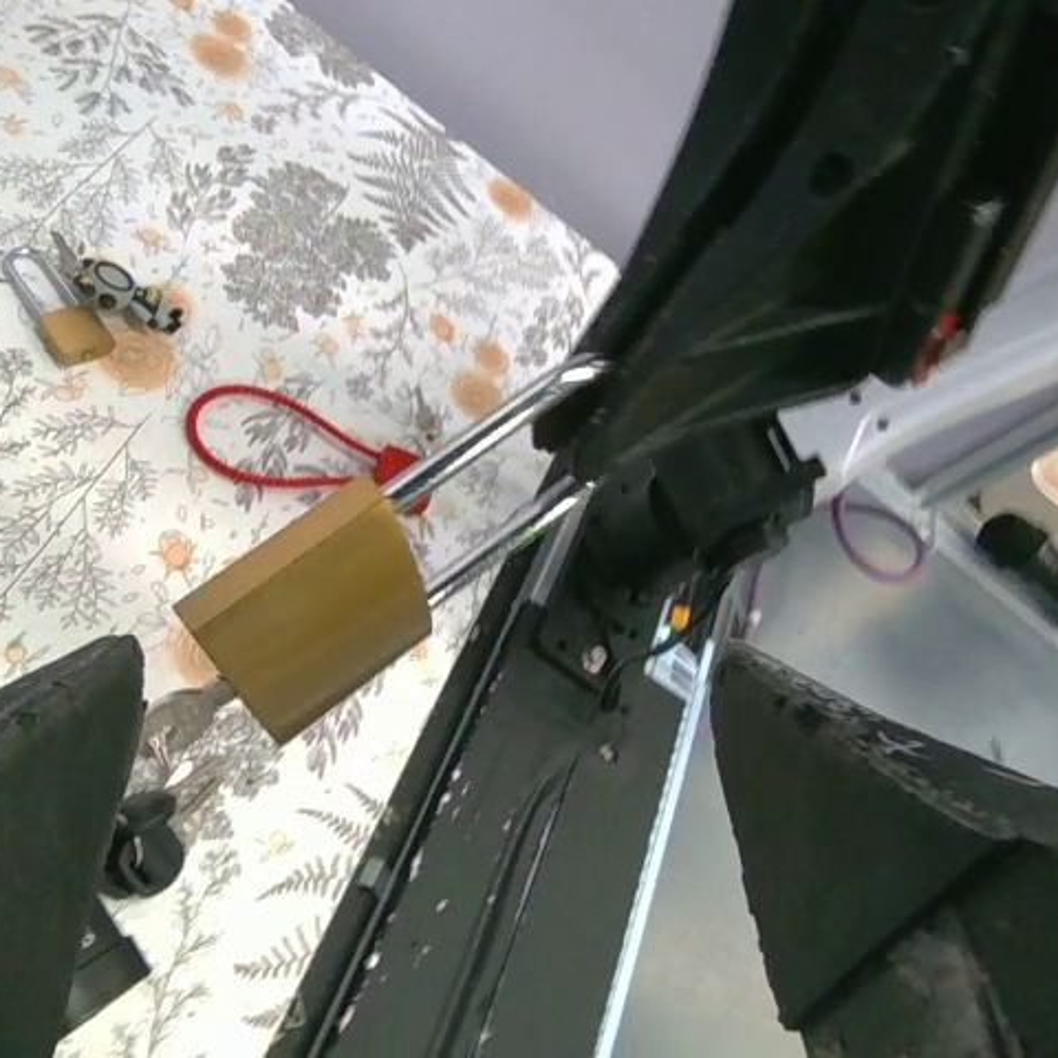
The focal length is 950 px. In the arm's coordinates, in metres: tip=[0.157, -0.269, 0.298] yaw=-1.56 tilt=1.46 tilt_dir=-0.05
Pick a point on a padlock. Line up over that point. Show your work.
Padlock: at (73, 331)
Going straight down, the gripper lands at: (86, 947)
Error right in the image ≈ -0.064 m
Error up in the image ≈ 0.287 m
Image right, in the arm's axes = (cos(yaw), sin(yaw)) = (cos(-1.56), sin(-1.56)) = (0.011, -1.000)
Image up, in the arm's axes = (-sin(yaw), cos(yaw)) = (1.000, 0.011)
Move = error right × image right + error up × image up = -0.064 × (0.011, -1.000) + 0.287 × (1.000, 0.011) = (0.286, 0.067) m
New position = tip + move = (0.157, -0.269) + (0.286, 0.067) = (0.443, -0.202) m
Distance to move = √(0.286² + 0.067²) = 0.294 m
Lined up already (within 0.02 m)? 0.294 ≥ 0.02, so no
